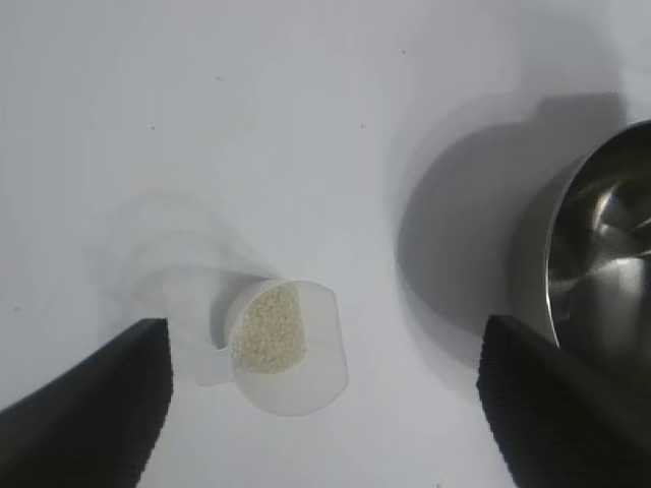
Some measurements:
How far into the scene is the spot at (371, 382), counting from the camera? about 14.9 inches
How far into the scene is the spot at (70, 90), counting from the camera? about 12.5 inches
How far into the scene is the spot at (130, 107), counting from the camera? about 12.9 inches
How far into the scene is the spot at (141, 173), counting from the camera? about 12.9 inches
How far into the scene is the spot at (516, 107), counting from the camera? about 16.6 inches
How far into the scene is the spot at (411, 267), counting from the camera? about 15.3 inches
